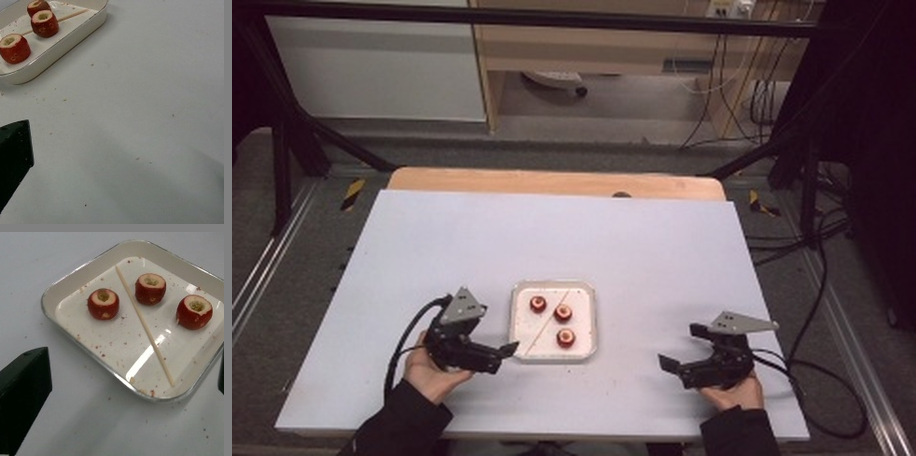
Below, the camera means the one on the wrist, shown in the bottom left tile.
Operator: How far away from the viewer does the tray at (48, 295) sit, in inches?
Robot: 7.3 inches
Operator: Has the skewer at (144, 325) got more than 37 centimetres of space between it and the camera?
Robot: no
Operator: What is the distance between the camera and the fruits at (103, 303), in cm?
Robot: 17.6 centimetres
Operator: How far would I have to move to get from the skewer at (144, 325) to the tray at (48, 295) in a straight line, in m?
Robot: 0.092 metres
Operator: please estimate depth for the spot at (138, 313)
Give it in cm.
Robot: 19.5 centimetres
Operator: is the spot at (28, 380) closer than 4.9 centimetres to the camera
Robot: no
